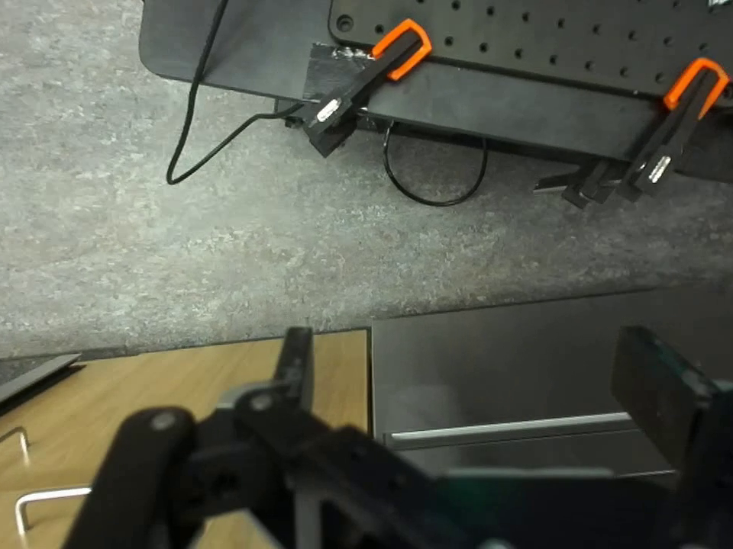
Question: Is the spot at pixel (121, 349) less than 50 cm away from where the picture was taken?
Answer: no

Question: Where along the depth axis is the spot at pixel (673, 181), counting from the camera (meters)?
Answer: 1.153 m

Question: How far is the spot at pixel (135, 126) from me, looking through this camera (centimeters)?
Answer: 115.2 cm

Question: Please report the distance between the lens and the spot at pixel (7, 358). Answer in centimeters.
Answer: 119.8 cm

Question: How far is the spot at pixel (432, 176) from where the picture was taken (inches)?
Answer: 45.1 in

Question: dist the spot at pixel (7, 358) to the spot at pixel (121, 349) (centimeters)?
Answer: 24.2 cm

